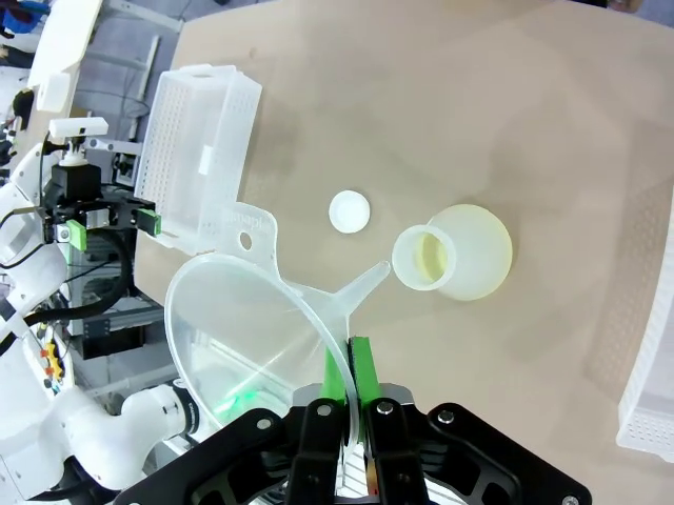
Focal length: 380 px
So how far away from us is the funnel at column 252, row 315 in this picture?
About 17.0 centimetres.
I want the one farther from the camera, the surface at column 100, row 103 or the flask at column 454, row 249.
The surface at column 100, row 103.
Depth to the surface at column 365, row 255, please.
About 47.6 centimetres.
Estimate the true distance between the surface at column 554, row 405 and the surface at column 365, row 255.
About 29.5 centimetres.
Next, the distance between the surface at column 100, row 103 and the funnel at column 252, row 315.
About 339.9 centimetres.
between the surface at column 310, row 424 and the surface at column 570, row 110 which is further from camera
The surface at column 570, row 110.
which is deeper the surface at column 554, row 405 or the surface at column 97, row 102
The surface at column 97, row 102.
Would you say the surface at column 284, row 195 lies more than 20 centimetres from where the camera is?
Yes.
